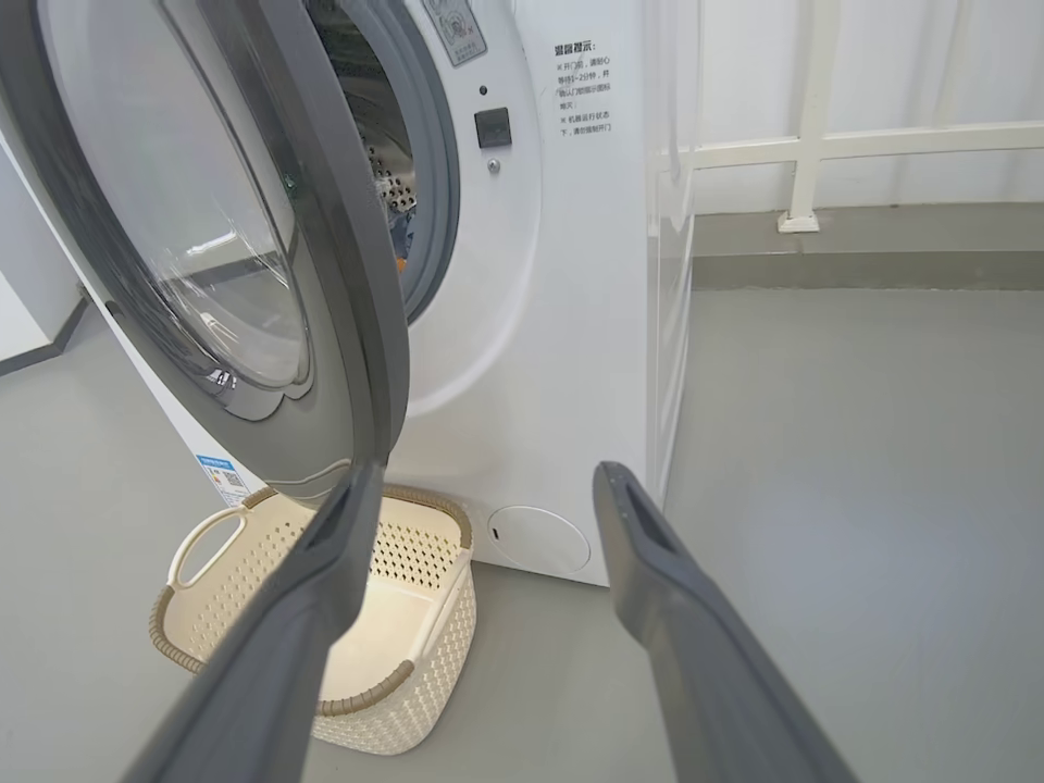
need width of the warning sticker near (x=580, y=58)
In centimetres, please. 3.0cm
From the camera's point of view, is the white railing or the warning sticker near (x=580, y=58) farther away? the white railing
